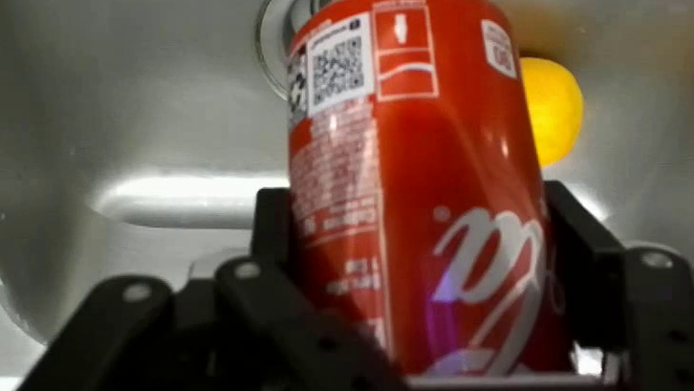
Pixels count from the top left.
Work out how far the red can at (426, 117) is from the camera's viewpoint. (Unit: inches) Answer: About 5.5 inches
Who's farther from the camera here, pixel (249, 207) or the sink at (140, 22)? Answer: Pixel (249, 207)
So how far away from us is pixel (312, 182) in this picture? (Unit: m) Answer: About 0.145 meters
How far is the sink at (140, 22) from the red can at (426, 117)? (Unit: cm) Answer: About 25.8 centimeters
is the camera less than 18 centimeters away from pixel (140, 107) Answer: Nope
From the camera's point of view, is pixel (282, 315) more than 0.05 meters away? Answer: Yep
